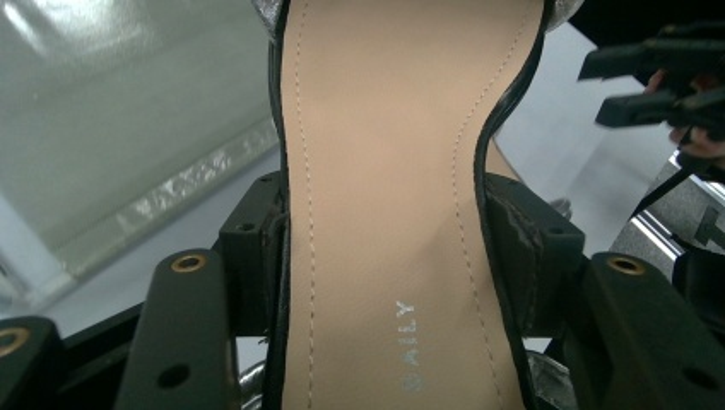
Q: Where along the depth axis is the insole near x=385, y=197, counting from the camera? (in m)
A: 0.080
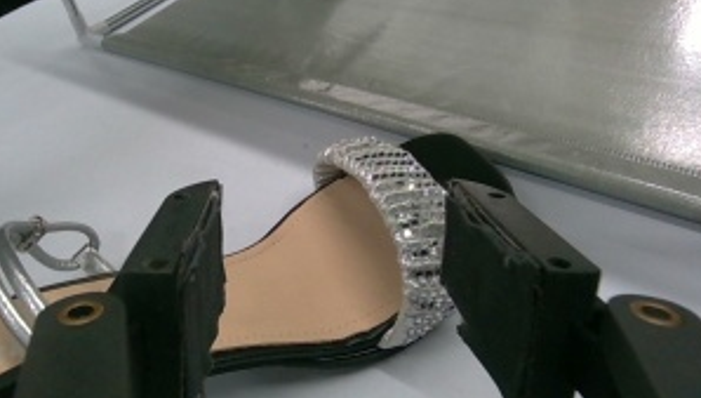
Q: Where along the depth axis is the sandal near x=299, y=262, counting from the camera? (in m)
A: 0.212
